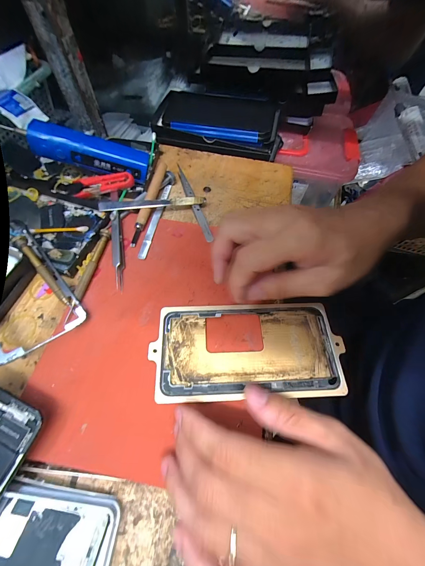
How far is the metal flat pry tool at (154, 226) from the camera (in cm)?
29.2
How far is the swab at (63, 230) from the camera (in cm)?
27.3
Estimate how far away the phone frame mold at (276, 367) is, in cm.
21.7
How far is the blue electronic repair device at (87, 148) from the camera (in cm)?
28.8
